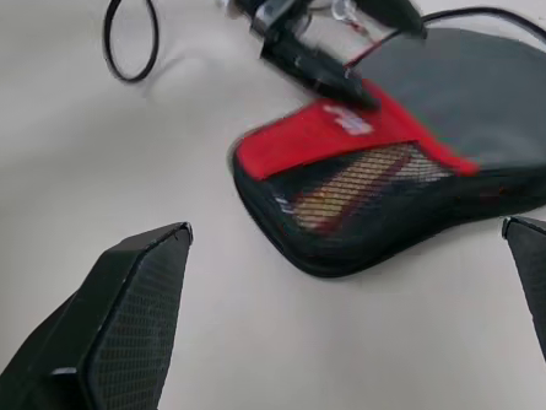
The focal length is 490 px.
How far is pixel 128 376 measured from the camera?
2.79 inches

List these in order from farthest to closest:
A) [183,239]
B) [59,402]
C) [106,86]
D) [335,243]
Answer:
[106,86] → [335,243] → [183,239] → [59,402]

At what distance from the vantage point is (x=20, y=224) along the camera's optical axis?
0.31m

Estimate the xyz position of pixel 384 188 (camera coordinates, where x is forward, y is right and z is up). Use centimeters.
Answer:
(29.3, 6.8, 1.0)

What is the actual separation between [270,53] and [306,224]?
103 mm

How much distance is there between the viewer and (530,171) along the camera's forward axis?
310mm

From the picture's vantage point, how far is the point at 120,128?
0.35 metres

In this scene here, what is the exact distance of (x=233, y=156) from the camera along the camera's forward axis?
31.9 cm

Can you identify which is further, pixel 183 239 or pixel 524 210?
pixel 524 210

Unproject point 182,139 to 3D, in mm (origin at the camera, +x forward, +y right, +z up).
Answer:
(346, -64, 47)

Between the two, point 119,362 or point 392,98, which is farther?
point 392,98

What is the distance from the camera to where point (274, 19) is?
274 mm

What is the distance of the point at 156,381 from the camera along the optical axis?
0.273ft

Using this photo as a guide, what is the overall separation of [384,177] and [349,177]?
2.2 centimetres

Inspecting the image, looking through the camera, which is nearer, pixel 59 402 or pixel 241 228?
pixel 59 402

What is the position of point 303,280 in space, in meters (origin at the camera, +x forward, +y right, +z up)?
(0.290, 0.018, -0.045)

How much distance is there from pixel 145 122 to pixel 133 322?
30.2 centimetres

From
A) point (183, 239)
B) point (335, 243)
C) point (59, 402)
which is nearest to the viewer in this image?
point (59, 402)

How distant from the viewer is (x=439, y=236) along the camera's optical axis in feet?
1.00

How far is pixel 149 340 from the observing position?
0.08 m

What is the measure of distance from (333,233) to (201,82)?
17.4cm

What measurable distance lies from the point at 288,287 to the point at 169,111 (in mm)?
164
